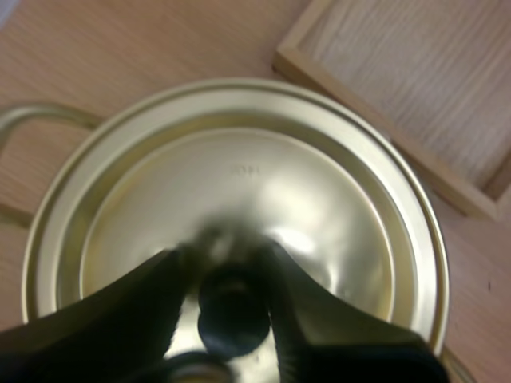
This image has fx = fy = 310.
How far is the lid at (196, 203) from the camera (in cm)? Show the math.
True span ≈ 16.2 cm
Opposite edges: (48, 192), (436, 222)
Span in pixels = √((436 - 48)² + (222 - 192)²) = 389 px
Distance = focal length × true span / span in pixels = 310 × 16.2 / 389 = 12.9 cm
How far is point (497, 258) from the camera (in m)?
0.20
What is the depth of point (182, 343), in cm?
12.8
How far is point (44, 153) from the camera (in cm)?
19.1
